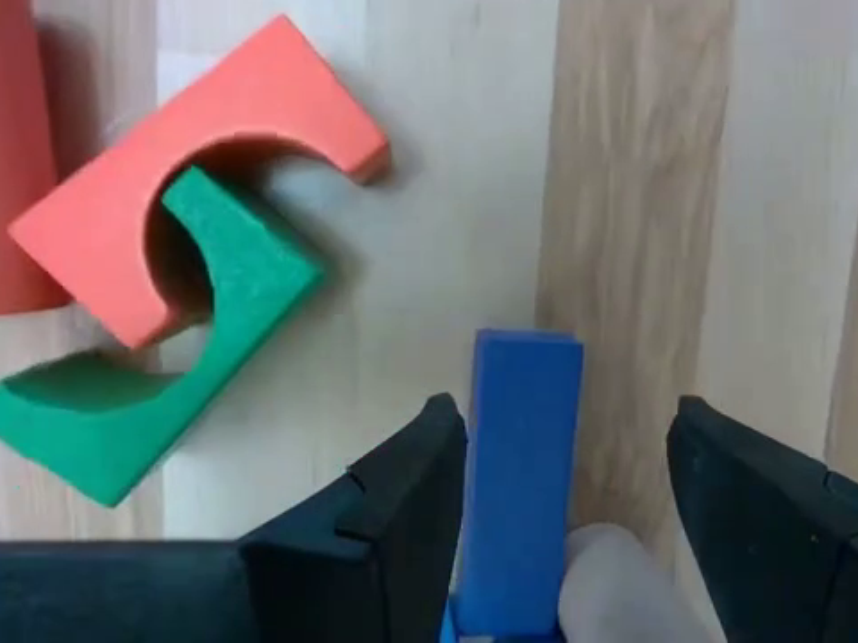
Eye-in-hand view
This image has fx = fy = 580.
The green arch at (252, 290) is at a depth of 10.5 cm.
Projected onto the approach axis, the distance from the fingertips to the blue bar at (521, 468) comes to 2.1 cm.
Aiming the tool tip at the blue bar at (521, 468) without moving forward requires 0.8 cm left and 2.3 cm down.
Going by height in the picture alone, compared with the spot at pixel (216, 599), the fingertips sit higher.
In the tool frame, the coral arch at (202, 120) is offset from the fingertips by 6.4 cm left, 5.5 cm up and 0.9 cm forward.
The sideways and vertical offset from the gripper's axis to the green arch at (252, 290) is 5.7 cm left and 2.6 cm up.
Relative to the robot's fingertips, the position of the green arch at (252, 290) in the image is higher.
